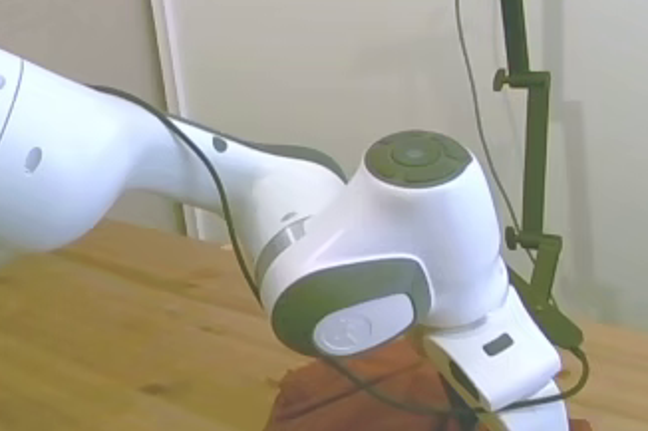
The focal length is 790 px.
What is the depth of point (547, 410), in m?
0.551
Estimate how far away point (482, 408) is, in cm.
61.5
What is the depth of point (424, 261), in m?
0.525
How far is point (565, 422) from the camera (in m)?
0.556
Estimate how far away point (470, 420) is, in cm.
72.0
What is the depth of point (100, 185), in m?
0.445
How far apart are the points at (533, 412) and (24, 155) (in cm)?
39.2
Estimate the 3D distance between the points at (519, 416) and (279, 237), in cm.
20.7
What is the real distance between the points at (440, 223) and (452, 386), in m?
0.256
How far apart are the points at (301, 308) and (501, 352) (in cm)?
15.3
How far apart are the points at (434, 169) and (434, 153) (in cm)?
1.6
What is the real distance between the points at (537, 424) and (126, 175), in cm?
33.7
